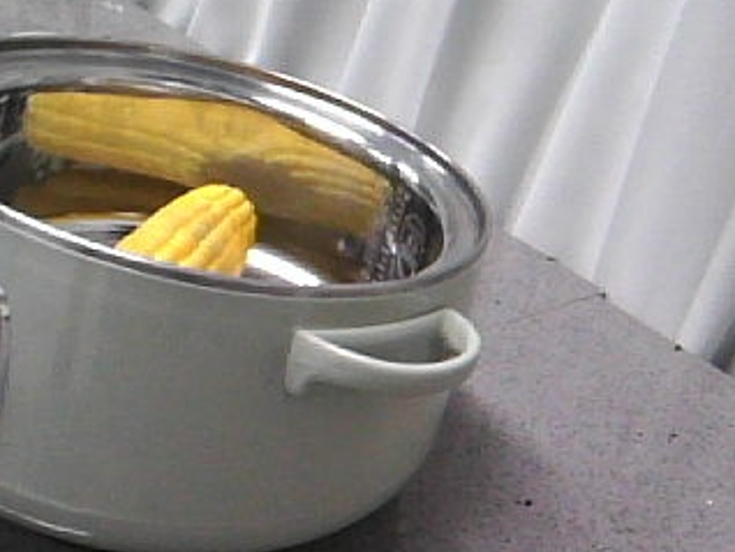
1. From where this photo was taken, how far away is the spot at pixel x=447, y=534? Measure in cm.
50.2
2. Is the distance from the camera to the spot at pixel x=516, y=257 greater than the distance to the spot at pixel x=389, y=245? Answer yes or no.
Yes.
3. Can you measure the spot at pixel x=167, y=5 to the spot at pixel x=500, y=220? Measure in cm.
40.3
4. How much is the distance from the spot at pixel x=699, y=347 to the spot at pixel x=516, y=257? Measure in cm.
14.7
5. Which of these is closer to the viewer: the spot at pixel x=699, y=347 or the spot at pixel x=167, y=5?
spot at pixel x=699, y=347
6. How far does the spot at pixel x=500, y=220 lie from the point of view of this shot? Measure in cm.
83.8
